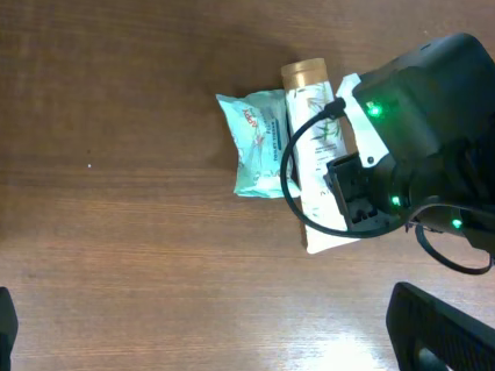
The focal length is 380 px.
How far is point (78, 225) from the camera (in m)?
0.410
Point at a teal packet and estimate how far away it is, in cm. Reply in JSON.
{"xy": [256, 113], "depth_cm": 39.9}
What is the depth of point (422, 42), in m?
0.476
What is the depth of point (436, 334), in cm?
7.6
